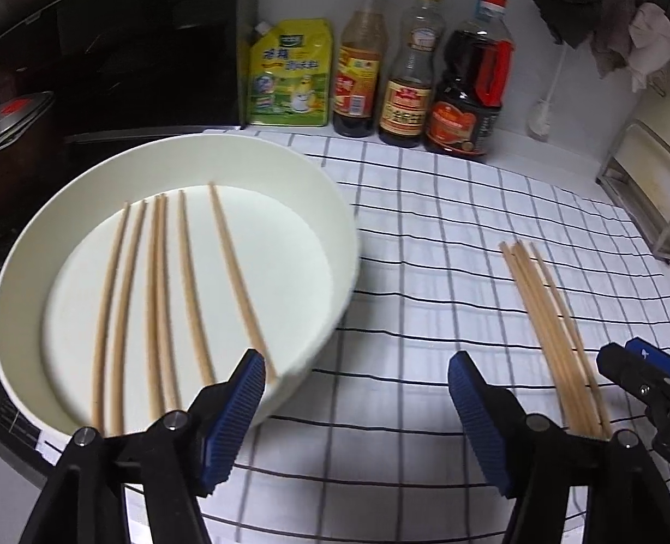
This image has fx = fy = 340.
- camera depth of the point at (423, 454) (inches): 7.6
- measured depth of the point at (415, 511) (inches): 6.4
- the point at (144, 166) camera depth (inches): 11.5
- depth at the point at (598, 171) (inches): 19.4
- distance from the point at (598, 171) to the point at (415, 511) (inches): 26.6
- the point at (277, 342) range from camera (inches): 8.6
